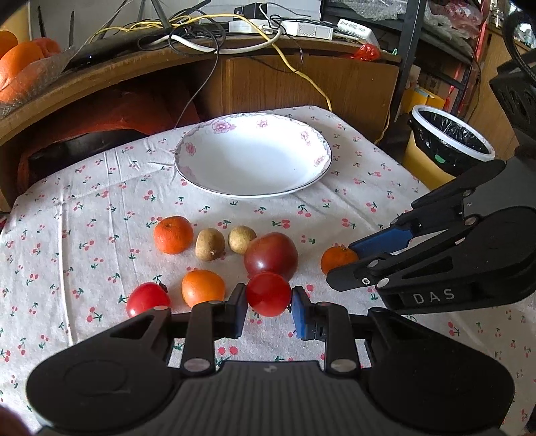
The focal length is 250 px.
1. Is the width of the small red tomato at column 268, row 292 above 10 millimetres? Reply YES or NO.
YES
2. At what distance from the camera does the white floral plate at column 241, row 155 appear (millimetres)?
311 millimetres
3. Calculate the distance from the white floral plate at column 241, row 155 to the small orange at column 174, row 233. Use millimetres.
158 millimetres
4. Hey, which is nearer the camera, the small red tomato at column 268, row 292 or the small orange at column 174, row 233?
the small red tomato
